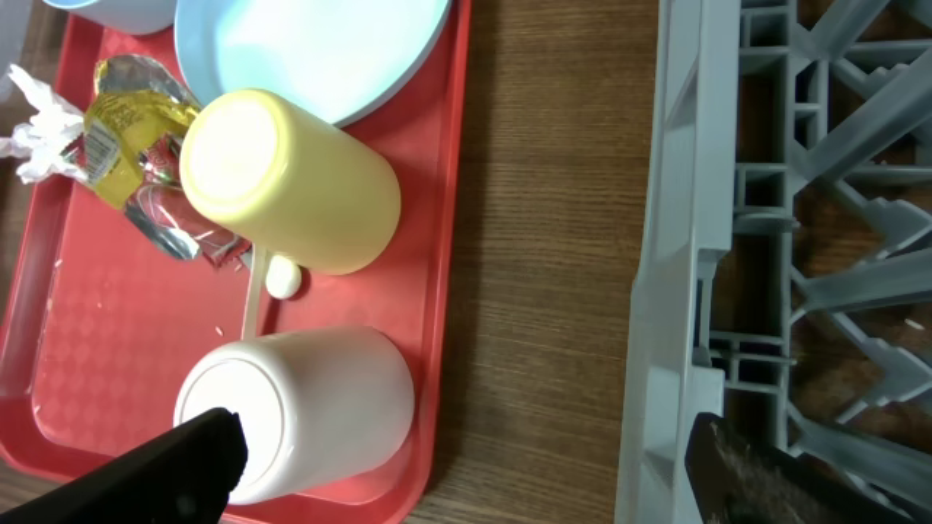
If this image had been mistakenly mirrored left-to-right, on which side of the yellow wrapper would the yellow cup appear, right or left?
left
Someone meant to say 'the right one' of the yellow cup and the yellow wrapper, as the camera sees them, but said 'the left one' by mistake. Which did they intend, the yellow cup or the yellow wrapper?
the yellow cup
